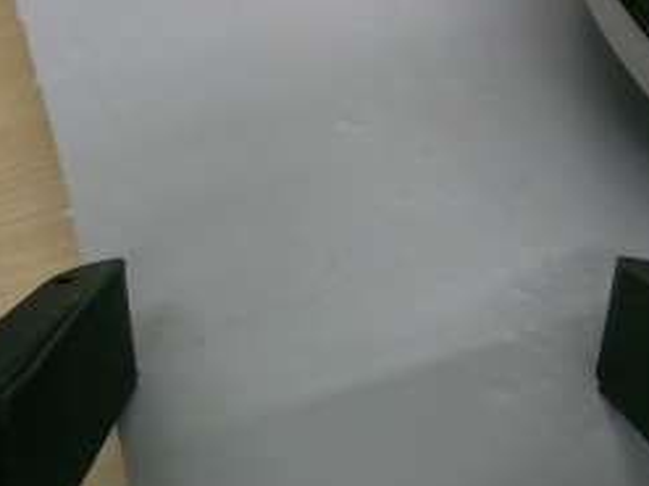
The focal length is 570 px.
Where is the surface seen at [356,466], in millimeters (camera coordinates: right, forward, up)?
(5, 94, -37)

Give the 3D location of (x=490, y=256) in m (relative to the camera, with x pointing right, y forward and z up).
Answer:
(0.031, 0.107, -0.002)

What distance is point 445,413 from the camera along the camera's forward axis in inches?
3.82

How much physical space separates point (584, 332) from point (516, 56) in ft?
0.20

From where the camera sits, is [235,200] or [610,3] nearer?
[610,3]

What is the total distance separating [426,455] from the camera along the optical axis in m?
0.10

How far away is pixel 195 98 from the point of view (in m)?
0.12

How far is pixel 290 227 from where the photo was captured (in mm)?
109

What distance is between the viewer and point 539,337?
0.333 feet

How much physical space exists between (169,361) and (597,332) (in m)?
0.08

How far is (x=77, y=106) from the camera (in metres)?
0.12

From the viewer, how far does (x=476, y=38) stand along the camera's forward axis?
124 millimetres

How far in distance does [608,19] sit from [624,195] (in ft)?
0.11

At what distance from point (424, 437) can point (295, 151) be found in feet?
0.20

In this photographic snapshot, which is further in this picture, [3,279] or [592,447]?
[3,279]

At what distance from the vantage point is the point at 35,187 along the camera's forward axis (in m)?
0.13

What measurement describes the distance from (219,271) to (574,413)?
0.07 metres

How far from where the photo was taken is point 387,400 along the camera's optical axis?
98 mm

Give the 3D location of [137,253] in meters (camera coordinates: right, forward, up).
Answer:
(-0.036, 0.108, -0.002)

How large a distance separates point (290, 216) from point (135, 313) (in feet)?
0.11

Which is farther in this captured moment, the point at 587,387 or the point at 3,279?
the point at 3,279
